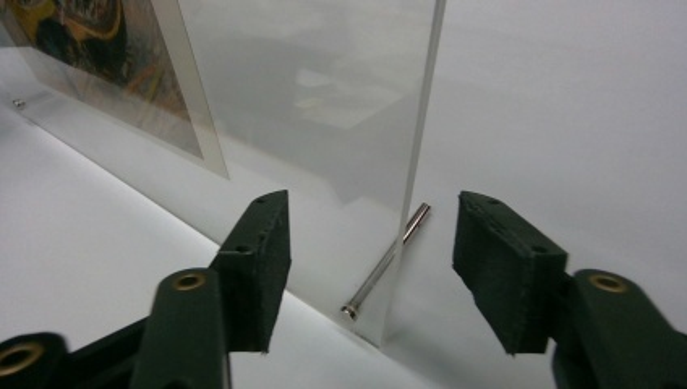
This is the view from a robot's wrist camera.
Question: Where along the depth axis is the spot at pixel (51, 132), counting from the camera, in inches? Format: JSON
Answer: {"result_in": 10.3}

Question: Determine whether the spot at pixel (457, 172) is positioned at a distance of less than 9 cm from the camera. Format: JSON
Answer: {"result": false}

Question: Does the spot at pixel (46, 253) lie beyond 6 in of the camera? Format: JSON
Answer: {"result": true}

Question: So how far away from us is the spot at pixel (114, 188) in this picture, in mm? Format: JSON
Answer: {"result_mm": 215}

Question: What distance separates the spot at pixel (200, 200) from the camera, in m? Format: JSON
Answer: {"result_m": 0.201}

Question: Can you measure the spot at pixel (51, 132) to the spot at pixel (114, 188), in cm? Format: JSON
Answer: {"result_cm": 10.2}

